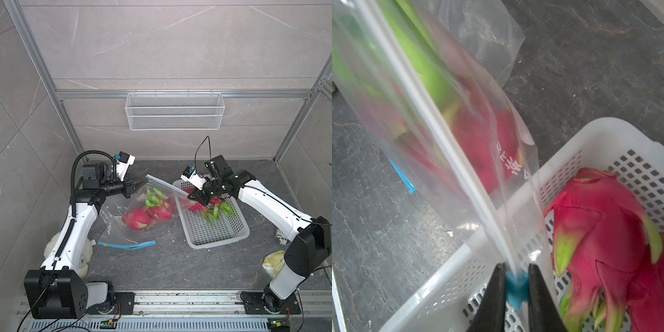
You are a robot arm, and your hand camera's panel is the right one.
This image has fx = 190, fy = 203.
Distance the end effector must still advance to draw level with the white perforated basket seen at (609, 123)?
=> 139 mm
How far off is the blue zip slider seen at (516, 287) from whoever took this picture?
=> 84 mm
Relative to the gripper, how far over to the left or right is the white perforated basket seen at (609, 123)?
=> right: 96 mm
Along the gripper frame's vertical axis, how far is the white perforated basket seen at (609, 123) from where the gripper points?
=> up: 36 mm
